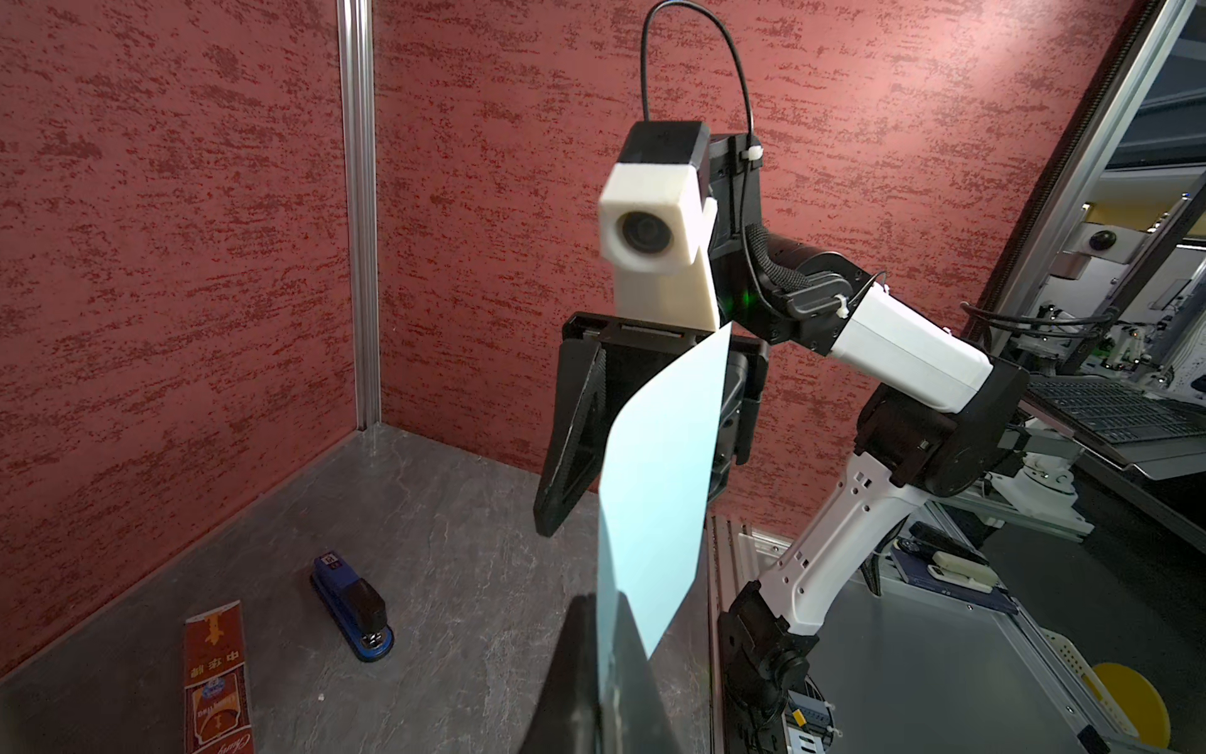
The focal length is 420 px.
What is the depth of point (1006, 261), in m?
0.605
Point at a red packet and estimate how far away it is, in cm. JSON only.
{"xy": [215, 663], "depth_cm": 45.1}
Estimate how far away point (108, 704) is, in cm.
41.7
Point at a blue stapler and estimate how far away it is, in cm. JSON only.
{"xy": [349, 595], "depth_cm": 50.9}
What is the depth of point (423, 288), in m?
0.802
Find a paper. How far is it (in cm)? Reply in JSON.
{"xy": [659, 451], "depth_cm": 10.9}
